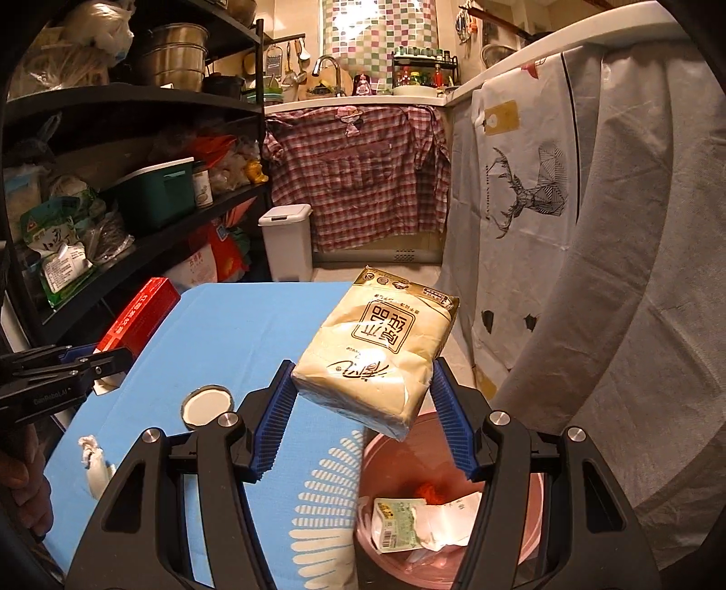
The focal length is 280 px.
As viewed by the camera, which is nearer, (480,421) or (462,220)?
(480,421)

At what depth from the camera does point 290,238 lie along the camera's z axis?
1091mm

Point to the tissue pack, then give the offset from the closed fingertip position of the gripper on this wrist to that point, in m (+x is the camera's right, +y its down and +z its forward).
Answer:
[379,347], offset (0.006, -0.015, -0.013)

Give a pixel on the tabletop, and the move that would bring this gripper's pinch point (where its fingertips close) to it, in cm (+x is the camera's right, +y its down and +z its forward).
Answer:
(254,327), offset (-19.4, 1.7, 34.2)

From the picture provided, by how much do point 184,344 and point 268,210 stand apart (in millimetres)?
958

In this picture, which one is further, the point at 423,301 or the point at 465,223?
the point at 465,223

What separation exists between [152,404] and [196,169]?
0.684m

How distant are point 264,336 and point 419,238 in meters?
1.051

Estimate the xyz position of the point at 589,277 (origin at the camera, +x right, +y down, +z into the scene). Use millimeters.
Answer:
(271, -24, 252)

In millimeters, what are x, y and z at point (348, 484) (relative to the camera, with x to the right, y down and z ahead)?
(-14, 186, 232)

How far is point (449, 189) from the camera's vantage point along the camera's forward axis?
1.091 meters

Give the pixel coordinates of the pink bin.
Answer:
(535, 522)

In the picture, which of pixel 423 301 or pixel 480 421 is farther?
pixel 423 301

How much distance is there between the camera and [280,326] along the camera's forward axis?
473 millimetres

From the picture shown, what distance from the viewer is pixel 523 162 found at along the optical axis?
37.9 centimetres

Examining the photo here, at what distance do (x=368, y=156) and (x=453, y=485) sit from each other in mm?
1191

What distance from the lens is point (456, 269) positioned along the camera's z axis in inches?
39.11

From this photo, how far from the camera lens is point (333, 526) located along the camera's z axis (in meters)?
0.191

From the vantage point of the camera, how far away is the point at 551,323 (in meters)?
0.309

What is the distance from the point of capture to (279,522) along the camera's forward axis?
194mm
